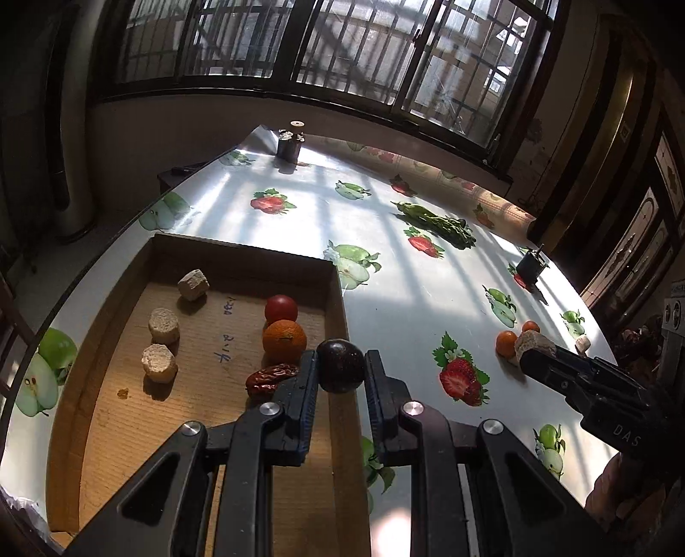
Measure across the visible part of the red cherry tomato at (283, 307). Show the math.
Actual span ≈ 2.9 cm
Edge pixels: (264, 310), (297, 306)
Span in pixels = sqrt((297 - 264)^2 + (310 - 306)^2) = 33 px
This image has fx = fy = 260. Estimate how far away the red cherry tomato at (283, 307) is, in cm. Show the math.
Depth = focal length * actual span / span in pixels = 260 * 2.9 / 33 = 22.8 cm
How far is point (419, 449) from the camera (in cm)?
5.9
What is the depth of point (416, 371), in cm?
24.5
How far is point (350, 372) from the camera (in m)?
0.112
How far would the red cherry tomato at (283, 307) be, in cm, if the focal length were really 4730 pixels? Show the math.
Depth = focal length * actual span / span in pixels = 4730 * 2.9 / 33 = 415.7 cm
